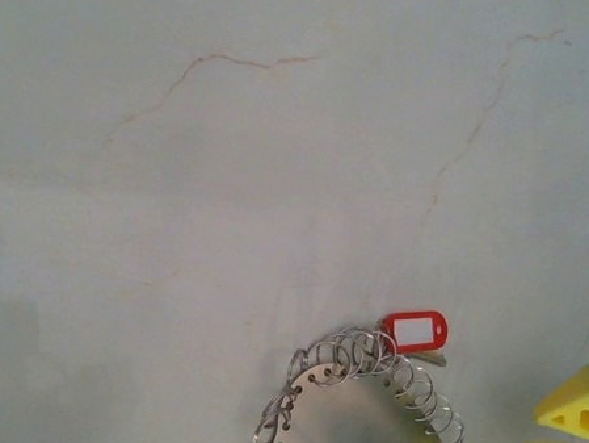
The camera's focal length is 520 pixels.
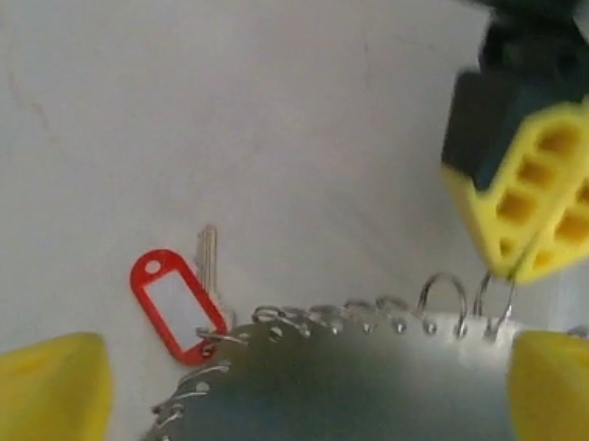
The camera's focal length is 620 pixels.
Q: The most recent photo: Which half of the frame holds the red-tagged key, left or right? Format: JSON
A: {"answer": "left"}
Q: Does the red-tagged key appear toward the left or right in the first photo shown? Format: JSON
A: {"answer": "right"}
